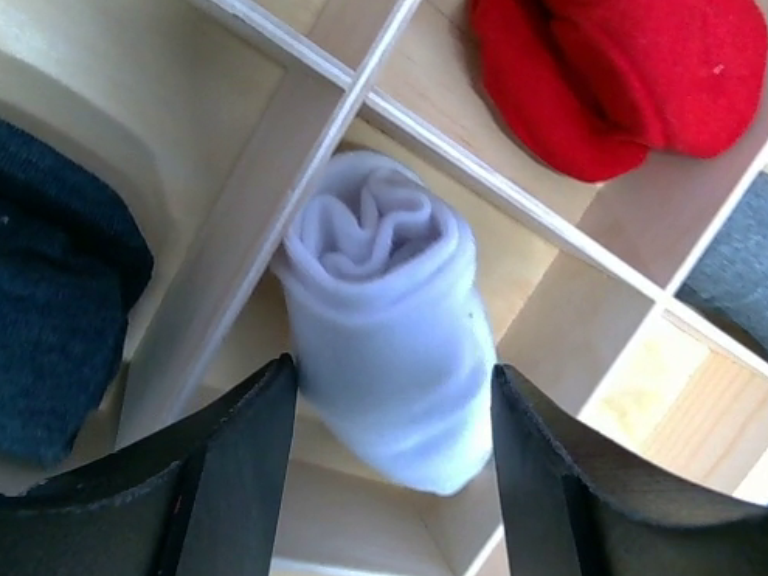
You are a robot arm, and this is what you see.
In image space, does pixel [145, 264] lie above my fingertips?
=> yes
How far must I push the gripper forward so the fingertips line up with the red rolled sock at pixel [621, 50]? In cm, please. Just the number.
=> 5.4
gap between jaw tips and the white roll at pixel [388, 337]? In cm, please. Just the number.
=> 1.8
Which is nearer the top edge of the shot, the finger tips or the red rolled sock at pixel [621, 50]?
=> the red rolled sock at pixel [621, 50]
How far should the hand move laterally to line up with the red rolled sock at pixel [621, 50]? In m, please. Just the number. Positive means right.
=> 0.053
